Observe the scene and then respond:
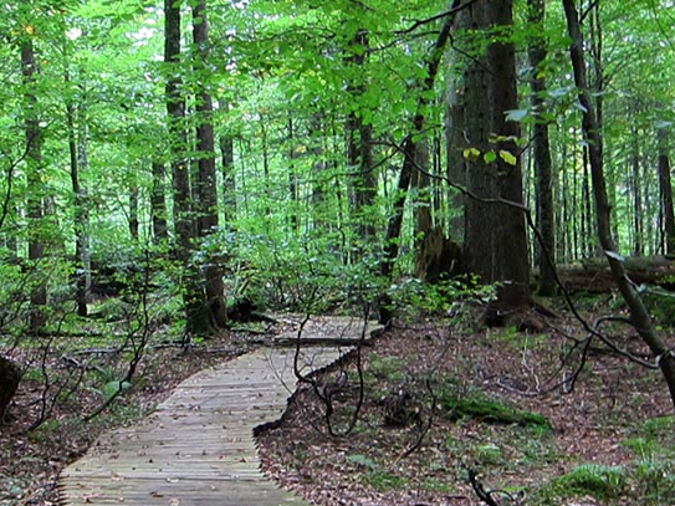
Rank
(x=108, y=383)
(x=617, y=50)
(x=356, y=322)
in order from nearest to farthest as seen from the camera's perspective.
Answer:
(x=108, y=383) → (x=356, y=322) → (x=617, y=50)

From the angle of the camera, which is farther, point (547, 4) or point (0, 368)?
point (547, 4)

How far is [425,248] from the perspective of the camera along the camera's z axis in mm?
14237

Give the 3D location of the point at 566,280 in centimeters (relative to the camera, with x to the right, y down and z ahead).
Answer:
(411, 48, 1392)

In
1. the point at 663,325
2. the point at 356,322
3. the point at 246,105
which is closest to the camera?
the point at 663,325

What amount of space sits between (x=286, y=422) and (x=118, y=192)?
10407 mm

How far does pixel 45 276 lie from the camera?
36.9 ft

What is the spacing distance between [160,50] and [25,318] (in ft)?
28.6

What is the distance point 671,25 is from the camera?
1257 centimetres

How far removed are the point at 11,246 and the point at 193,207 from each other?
182 inches

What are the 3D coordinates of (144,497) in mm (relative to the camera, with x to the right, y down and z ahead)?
(-1450, 1835, 5445)

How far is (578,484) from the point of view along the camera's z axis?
19.2 feet

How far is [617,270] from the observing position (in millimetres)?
3851

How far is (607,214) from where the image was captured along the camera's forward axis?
13.2 ft

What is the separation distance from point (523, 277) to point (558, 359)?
2.14 m

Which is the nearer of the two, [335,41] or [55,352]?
[335,41]

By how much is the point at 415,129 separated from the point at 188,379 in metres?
5.68

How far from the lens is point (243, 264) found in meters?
14.5

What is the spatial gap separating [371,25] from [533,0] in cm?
653

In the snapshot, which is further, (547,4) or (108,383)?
(547,4)

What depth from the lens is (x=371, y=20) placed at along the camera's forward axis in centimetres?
670

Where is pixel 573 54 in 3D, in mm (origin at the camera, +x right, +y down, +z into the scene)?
(1271, -1086, 4108)

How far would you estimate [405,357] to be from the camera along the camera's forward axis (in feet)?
36.1
